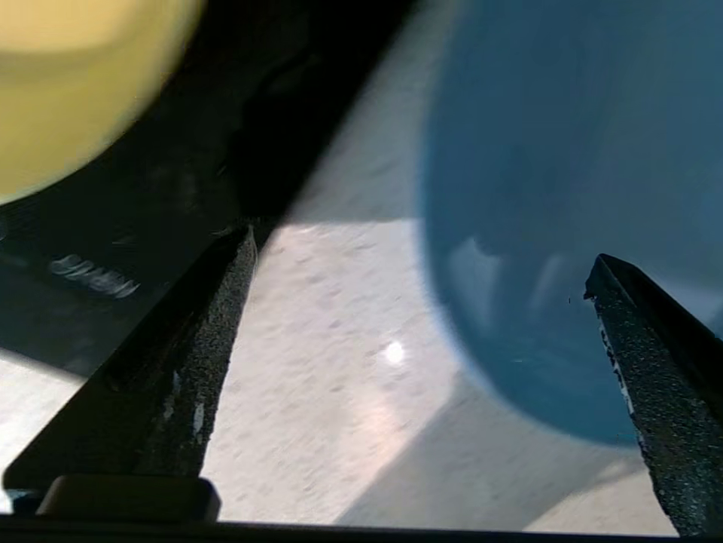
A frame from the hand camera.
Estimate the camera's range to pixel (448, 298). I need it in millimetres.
174 millimetres
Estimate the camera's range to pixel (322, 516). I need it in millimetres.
234 millimetres
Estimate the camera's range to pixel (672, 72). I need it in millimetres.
136 millimetres
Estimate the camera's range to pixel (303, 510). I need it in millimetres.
231 millimetres
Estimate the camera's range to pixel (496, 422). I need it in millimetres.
208 millimetres
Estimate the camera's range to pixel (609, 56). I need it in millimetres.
131 millimetres
